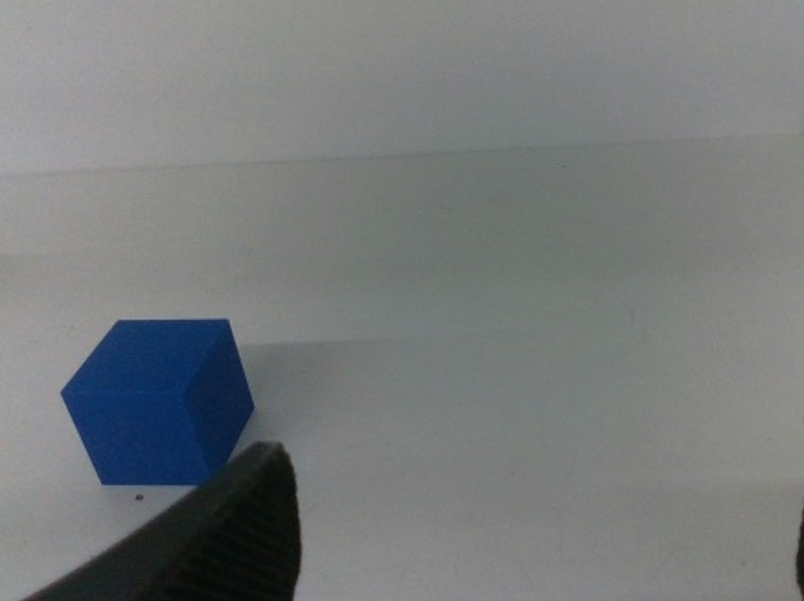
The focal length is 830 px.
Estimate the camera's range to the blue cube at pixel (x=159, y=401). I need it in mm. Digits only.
317
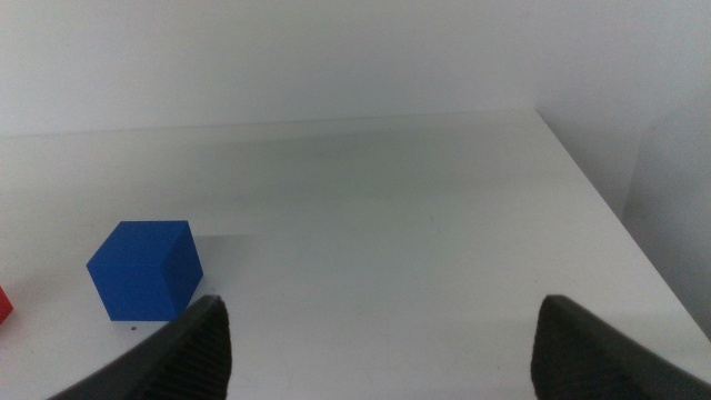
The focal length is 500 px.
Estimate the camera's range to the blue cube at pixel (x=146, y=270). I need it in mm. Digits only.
316
